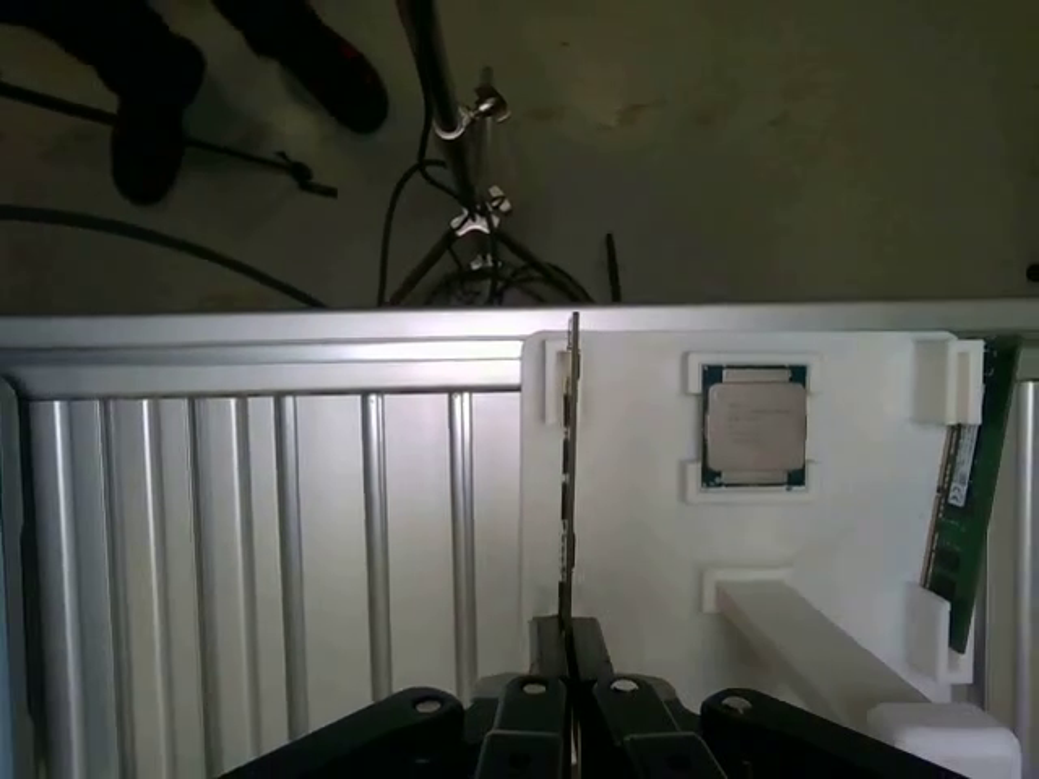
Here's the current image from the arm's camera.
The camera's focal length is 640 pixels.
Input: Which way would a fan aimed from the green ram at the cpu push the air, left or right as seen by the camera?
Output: Left
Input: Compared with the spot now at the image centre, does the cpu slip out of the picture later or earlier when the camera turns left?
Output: Earlier
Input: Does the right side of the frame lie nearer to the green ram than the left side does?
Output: Yes
